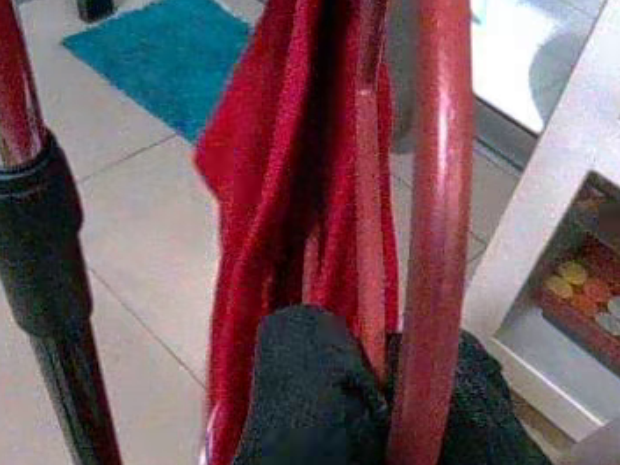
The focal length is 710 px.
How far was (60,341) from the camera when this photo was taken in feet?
0.829

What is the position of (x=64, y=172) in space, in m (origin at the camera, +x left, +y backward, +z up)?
(0.073, -0.212, 0.017)

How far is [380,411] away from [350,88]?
0.101 meters

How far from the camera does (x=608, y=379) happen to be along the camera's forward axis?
0.933 m

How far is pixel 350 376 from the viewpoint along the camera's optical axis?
70 mm

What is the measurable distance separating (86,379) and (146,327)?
29.90 inches

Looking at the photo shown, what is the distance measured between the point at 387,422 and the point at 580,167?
0.699 m

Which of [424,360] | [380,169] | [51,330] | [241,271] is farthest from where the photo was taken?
[51,330]

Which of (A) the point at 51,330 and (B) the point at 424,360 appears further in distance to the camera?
(A) the point at 51,330

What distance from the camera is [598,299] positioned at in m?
0.918

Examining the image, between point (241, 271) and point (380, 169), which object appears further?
point (241, 271)

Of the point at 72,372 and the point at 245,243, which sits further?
the point at 72,372

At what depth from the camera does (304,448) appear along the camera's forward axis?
0.200ft

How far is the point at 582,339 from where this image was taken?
0.951 meters

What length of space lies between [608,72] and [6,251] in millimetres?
580

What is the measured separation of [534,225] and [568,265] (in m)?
0.178

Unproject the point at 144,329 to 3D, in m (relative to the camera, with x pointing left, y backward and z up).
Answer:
(0.237, -1.017, -0.140)

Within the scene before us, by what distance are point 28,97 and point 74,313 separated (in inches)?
3.35

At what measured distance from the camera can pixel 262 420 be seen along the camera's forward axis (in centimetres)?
6.6

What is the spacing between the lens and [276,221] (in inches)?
6.84

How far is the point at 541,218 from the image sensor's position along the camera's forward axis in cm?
77.2

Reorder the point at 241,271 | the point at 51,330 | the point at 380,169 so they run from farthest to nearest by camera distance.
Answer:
the point at 51,330, the point at 241,271, the point at 380,169

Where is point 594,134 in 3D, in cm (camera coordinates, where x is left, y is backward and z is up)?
(-27.3, -68.1, 9.3)
